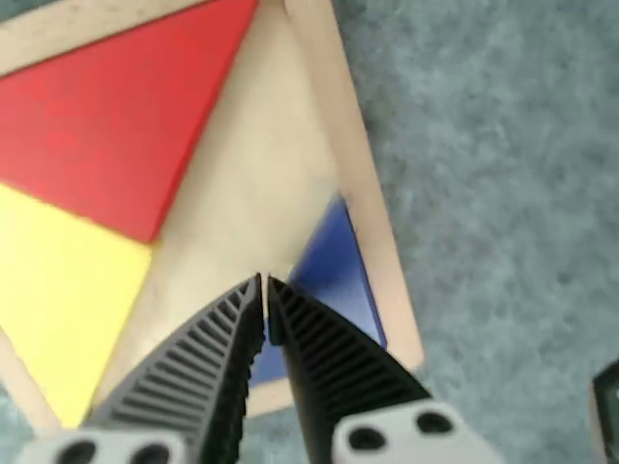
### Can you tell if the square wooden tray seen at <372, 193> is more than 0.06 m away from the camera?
yes

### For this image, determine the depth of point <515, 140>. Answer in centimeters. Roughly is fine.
~12 cm

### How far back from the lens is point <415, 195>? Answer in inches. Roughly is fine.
~5 in

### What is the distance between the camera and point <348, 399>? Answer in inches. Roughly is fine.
~3 in

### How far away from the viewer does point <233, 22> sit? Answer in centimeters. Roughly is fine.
~11 cm

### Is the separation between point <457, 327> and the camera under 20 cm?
yes

